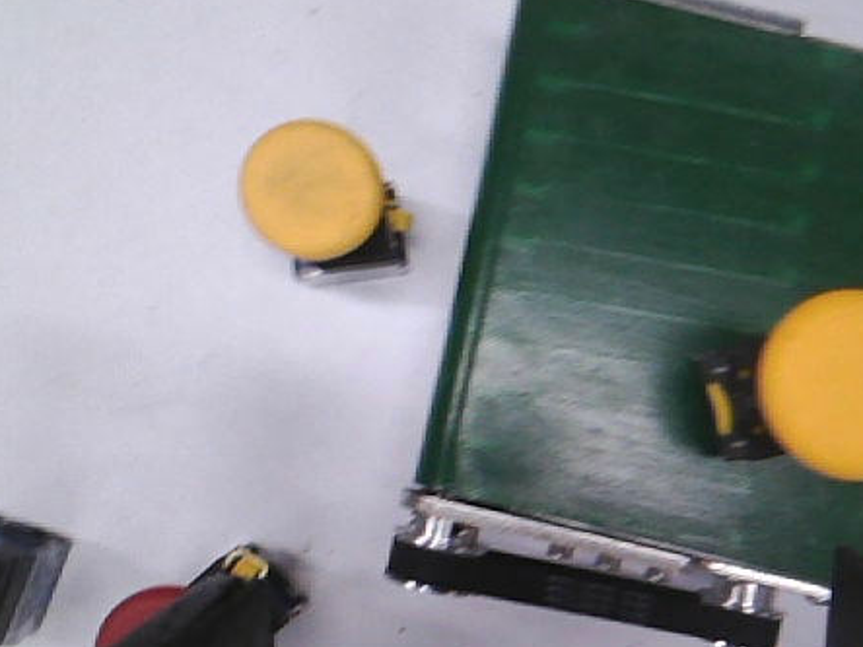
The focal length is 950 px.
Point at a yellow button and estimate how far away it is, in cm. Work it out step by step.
Pixel: (856, 374)
Opposite edges: (857, 290), (857, 480)
Apparent size = 480 - 290 = 190 px
True size ≈ 4.1 cm
Distance from the camera = focal length * true size / apparent size = 950 * 4.1 / 190 = 20.5 cm
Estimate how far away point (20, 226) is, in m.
0.33
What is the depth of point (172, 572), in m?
0.33
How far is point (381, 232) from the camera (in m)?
0.29
